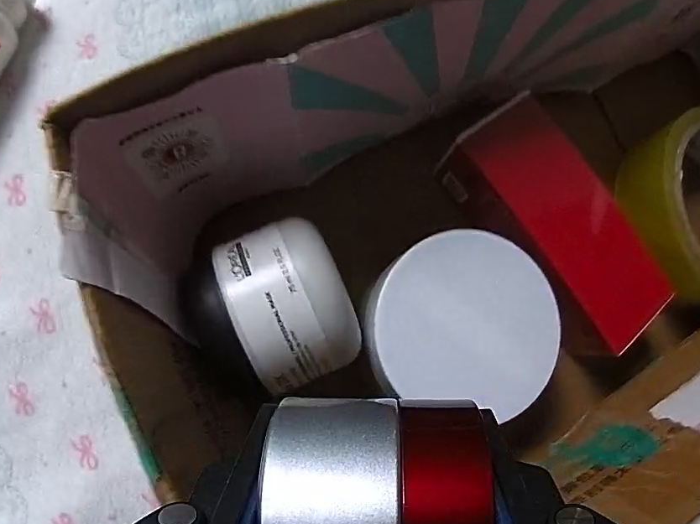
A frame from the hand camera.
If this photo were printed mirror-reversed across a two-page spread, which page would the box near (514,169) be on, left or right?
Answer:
Left.
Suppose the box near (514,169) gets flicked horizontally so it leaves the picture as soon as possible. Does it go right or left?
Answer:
Right.
